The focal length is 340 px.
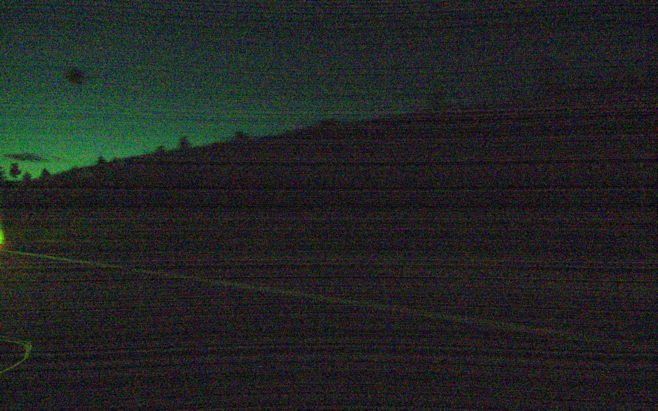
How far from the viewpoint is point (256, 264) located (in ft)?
33.0

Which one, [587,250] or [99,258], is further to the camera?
[99,258]

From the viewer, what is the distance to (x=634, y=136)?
15029 millimetres

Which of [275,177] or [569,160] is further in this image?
[275,177]

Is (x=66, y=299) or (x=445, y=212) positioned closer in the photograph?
(x=66, y=299)

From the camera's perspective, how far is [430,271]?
29.8ft

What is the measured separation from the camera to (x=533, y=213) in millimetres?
12543

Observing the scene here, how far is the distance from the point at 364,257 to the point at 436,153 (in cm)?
1153

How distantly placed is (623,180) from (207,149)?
162 ft

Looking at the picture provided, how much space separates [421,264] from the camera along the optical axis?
30.3 feet

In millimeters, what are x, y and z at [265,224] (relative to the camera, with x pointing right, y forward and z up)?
(-3285, 17316, -639)

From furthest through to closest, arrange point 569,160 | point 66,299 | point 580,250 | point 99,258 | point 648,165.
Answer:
point 569,160 > point 648,165 > point 99,258 > point 580,250 > point 66,299

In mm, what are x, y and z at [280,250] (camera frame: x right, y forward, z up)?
(-1880, 13021, -1445)

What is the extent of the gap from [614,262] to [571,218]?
2.91 m

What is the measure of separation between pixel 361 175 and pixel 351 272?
37.7ft

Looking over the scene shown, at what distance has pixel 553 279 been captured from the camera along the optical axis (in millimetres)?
7629

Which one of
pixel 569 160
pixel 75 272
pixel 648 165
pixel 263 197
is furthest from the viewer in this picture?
pixel 263 197

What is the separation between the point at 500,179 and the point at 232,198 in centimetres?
1671

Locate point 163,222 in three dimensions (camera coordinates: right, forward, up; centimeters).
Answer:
(-1135, 2311, -71)

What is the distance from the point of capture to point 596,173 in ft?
43.1

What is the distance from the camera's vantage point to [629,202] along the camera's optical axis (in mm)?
11443

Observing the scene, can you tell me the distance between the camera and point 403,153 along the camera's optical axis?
1975cm

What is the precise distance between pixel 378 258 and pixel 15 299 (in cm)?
901
